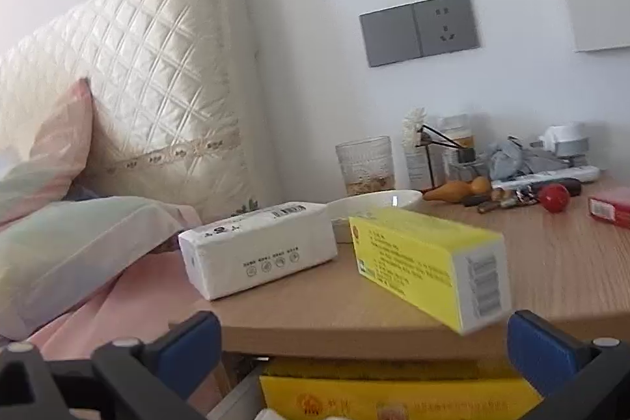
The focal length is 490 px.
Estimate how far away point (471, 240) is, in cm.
28.1
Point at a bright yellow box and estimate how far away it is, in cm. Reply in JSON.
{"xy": [448, 269], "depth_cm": 27.1}
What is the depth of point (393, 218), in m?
0.374
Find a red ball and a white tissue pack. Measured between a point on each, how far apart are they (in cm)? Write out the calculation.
Red ball: pixel (552, 195), depth: about 47.6 cm
White tissue pack: pixel (245, 251), depth: about 41.9 cm
Offset across the image: about 30.5 cm
Depth offset = 47.6 - 41.9 = 5.7 cm
Straight-line distance = sqrt(offset across the image^2 + depth offset^2) = sqrt(30.5^2 + 5.7^2) = 31.0 cm
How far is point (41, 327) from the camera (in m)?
0.440
